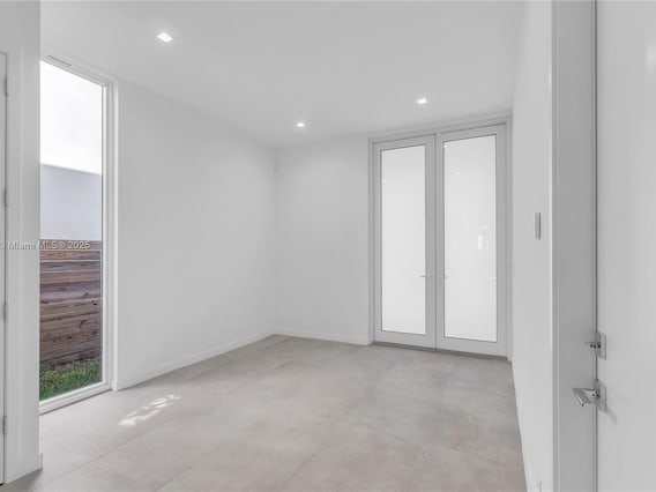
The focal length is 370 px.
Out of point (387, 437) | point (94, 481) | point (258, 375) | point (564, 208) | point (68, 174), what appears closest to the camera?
point (564, 208)

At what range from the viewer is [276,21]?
8.97ft

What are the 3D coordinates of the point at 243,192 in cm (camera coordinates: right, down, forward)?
(-123, -77, 533)

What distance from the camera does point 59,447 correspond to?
2458 mm

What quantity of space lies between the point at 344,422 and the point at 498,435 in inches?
43.1

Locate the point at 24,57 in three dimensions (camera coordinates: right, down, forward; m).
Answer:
(-1.80, -1.12, 2.14)

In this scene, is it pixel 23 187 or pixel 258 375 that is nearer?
pixel 23 187

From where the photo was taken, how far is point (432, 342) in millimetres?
5071

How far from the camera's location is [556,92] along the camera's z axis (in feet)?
3.62

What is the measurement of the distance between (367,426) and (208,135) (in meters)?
3.78

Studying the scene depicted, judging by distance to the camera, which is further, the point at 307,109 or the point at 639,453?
the point at 307,109

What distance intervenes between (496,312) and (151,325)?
4.05 meters

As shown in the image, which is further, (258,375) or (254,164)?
(254,164)

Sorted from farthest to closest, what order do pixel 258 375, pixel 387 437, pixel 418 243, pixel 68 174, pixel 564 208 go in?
pixel 418 243 → pixel 258 375 → pixel 68 174 → pixel 387 437 → pixel 564 208

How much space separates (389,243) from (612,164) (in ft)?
14.7

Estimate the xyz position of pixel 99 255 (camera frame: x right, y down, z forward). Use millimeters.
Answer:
(-2207, 94, 3520)

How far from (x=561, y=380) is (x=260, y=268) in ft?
16.1

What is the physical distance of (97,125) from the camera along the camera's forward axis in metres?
3.54

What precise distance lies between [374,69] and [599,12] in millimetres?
2659

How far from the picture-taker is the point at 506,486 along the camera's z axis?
2134mm

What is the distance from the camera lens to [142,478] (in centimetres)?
214

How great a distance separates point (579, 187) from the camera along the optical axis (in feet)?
3.57

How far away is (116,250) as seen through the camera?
139 inches
